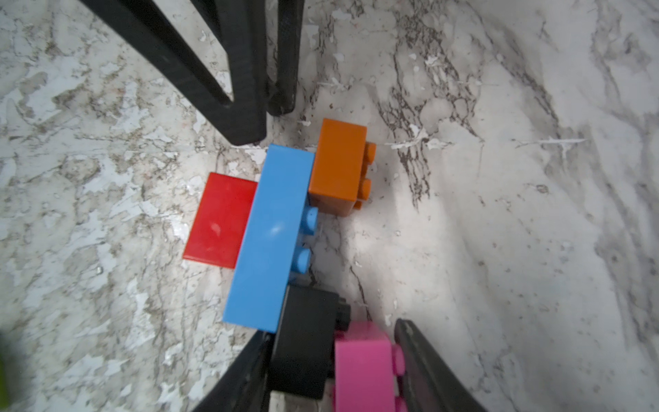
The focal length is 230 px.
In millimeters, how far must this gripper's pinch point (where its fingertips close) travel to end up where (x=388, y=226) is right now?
55

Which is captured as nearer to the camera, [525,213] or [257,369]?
[257,369]

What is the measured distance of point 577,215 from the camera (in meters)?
0.128

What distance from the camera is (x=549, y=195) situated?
0.130 m

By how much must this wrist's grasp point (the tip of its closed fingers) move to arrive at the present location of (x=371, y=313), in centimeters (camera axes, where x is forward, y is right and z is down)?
(1.5, 1.9, -0.2)

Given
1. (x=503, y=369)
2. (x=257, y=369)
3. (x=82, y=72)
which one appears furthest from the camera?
(x=82, y=72)

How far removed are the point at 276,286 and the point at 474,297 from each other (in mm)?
98

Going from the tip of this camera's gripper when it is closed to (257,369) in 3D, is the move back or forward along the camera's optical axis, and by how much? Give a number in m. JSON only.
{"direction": "back", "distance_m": 0.021}

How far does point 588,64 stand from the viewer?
154mm

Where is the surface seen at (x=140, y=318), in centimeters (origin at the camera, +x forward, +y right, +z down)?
(10.4, -8.6, 4.8)

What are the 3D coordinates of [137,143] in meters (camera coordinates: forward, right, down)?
(0.123, -0.103, -0.030)

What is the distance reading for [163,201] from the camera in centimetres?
11.6

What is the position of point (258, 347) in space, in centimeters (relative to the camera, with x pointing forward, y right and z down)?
(7.9, -2.5, 4.5)

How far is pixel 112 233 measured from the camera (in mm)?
112

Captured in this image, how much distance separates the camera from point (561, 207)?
0.128 m

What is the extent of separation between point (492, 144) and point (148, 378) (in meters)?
0.205

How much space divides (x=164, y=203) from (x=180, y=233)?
0.017 metres

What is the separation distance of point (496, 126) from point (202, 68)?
15.5 cm

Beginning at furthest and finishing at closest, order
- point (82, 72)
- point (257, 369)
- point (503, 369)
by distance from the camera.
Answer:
1. point (82, 72)
2. point (503, 369)
3. point (257, 369)

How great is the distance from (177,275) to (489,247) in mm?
156

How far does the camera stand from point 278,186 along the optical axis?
0.090 metres

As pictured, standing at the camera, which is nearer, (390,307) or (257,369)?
(257,369)

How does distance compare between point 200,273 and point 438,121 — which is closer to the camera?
point 200,273

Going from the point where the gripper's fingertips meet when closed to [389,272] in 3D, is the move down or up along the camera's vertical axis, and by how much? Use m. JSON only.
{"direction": "up", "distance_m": 0.019}

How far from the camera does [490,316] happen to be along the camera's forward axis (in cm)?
11.3

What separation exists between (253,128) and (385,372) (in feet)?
0.309

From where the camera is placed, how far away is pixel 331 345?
8.0cm
